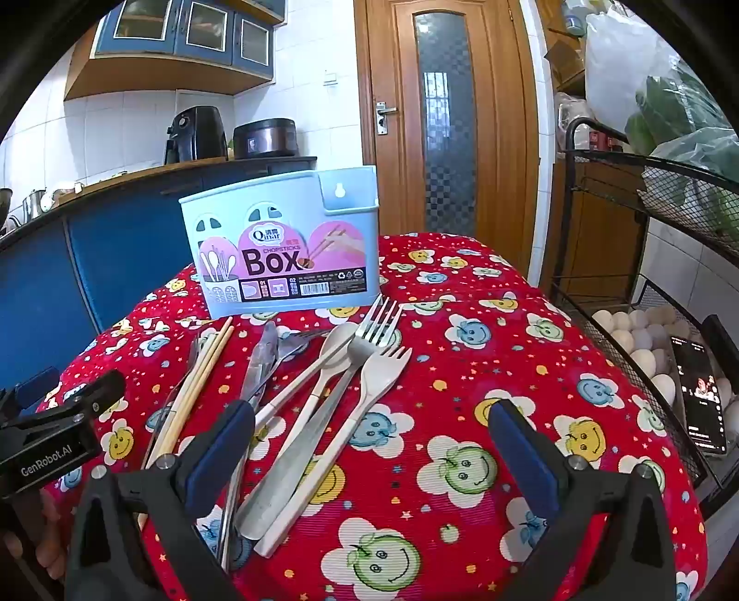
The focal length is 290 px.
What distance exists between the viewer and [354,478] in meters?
0.122

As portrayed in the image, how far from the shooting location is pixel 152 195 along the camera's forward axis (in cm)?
51.6

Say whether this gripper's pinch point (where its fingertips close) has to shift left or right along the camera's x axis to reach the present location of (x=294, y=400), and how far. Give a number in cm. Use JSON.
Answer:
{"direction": "left", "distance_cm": 5.0}

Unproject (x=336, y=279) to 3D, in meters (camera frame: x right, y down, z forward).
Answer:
(-0.031, -0.038, 0.253)

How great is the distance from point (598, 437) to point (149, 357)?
1.167ft

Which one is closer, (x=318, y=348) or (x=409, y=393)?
(x=409, y=393)

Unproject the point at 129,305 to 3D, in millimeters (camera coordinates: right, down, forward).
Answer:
(-601, -39, 514)

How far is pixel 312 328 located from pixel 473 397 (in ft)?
0.469

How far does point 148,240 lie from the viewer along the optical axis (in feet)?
1.785

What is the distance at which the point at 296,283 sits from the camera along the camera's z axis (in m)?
0.250

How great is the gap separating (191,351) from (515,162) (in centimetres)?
142.2

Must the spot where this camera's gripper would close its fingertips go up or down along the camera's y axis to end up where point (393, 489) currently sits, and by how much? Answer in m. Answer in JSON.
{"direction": "down", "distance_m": 0.041}

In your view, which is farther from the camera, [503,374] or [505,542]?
[503,374]

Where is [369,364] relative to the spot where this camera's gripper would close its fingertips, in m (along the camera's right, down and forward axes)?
(-0.002, -0.008, 0.057)

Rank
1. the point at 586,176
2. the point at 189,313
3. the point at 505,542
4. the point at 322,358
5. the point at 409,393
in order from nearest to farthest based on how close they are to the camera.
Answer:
the point at 505,542 < the point at 409,393 < the point at 322,358 < the point at 189,313 < the point at 586,176

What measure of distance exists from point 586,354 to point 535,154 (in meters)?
1.307

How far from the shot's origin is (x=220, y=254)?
0.233 metres

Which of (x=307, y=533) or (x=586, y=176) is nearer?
(x=307, y=533)

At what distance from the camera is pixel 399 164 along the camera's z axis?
1.228 meters

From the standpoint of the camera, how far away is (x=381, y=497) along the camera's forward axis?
0.111 metres

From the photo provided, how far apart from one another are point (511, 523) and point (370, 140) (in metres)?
1.470

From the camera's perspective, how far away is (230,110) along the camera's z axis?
3.865 ft

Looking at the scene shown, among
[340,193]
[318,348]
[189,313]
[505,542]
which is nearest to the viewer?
[505,542]

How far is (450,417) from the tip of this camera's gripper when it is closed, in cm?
5.0

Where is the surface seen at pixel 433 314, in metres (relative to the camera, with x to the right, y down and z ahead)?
(0.053, -0.006, 0.234)

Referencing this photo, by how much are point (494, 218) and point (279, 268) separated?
4.238ft

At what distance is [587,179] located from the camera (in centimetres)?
62.9
